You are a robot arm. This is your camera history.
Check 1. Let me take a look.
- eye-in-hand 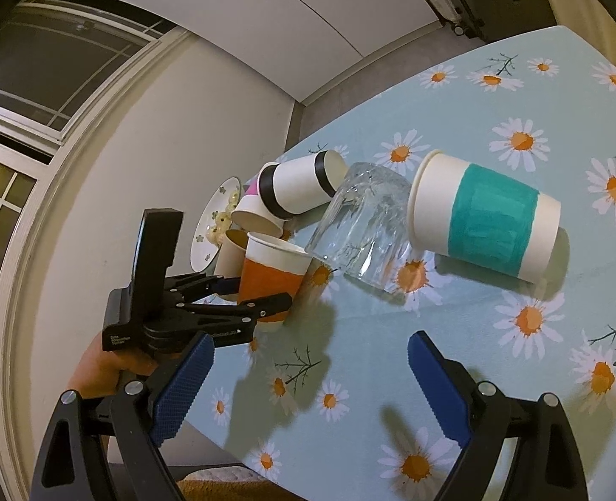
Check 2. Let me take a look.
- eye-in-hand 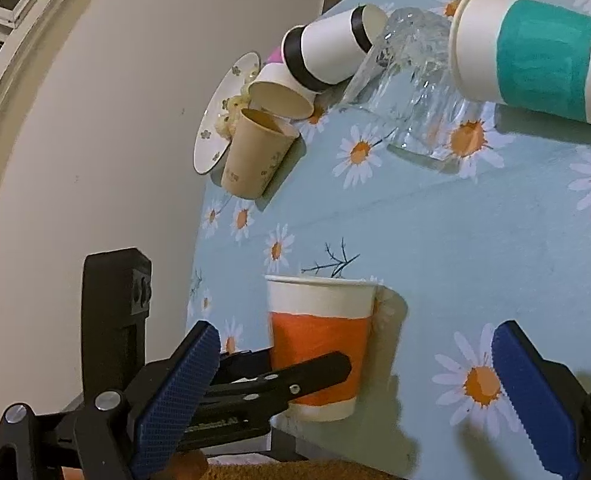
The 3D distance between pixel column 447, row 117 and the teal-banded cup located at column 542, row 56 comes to 10.9 cm.
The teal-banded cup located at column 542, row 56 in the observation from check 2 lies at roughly 12.4 cm from the camera.
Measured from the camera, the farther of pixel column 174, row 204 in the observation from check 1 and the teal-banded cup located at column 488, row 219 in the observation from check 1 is pixel column 174, row 204 in the observation from check 1.
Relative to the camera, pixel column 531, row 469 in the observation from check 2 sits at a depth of 13.3 cm.
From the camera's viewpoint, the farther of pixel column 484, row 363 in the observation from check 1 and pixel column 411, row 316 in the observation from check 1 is pixel column 411, row 316 in the observation from check 1.
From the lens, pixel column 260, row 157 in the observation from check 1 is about 115.8 cm away.
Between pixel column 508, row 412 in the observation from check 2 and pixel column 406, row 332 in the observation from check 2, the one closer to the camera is pixel column 508, row 412 in the observation from check 2.
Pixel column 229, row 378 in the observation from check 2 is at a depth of 24.8 cm.
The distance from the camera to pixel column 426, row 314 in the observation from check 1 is 18.1 cm.
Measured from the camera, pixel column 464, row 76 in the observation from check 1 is 21.6 cm away.
